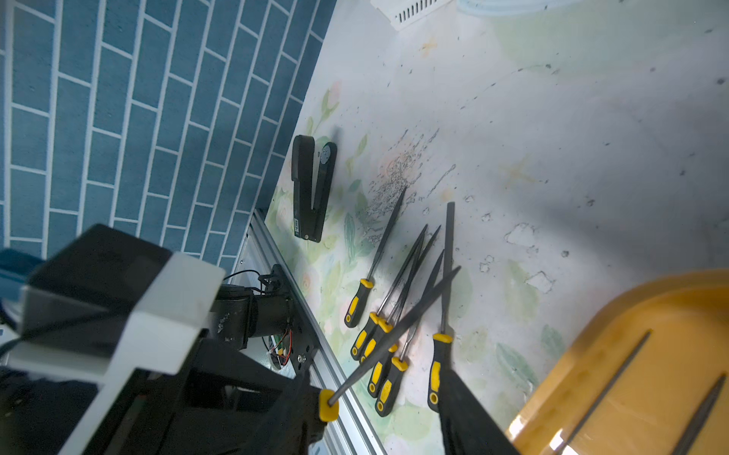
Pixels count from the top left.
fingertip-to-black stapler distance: 328 millimetres
